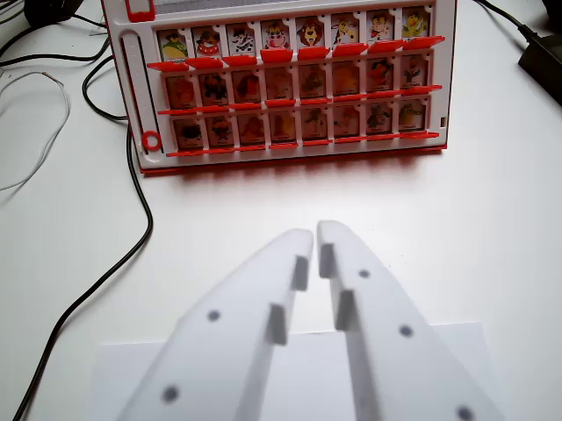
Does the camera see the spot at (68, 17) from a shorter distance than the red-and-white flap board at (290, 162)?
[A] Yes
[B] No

B

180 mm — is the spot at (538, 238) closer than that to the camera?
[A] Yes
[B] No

B

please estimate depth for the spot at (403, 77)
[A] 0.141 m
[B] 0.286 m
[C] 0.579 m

B

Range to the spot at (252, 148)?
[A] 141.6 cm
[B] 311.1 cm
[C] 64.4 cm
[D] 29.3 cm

D

